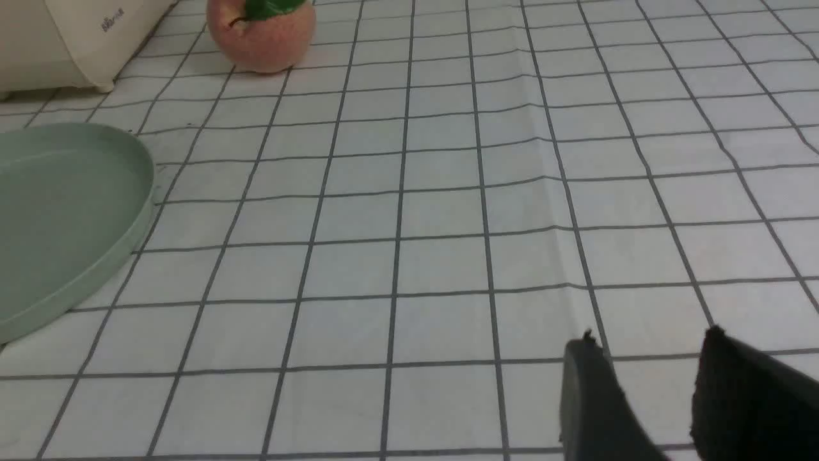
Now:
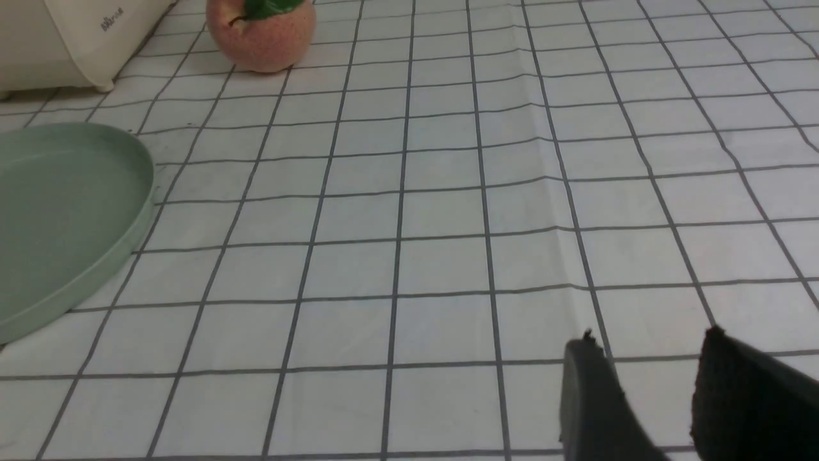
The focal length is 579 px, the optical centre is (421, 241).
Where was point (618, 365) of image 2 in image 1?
[616, 364]
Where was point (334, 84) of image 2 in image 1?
[334, 85]
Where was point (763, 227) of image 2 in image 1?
[761, 227]
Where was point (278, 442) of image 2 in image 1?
[277, 441]
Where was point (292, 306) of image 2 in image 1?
[291, 305]
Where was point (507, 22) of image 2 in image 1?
[506, 22]
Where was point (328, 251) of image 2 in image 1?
[328, 251]
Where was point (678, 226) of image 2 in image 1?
[676, 226]
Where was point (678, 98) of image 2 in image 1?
[677, 99]
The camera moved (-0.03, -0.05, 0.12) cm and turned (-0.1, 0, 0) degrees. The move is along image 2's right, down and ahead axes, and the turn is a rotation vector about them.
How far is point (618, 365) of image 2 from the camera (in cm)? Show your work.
Same point in image 1: (616, 364)
Lens distortion: small
Corrected for the turn = (616, 364) rotated by (0.1, 0, 0) degrees = (616, 363)
Parallax in x = 616 − 618 = -2 px, too small to triangulate
Depth by eye ≈ 24.6 cm
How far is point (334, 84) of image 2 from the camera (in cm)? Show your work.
Same point in image 1: (334, 85)
Lens distortion: small
Corrected for the turn = (334, 85) rotated by (0.1, 0, 0) degrees = (334, 84)
Parallax in x = 334 − 334 = 0 px, too small to triangulate
Depth by eye ≈ 43.3 cm
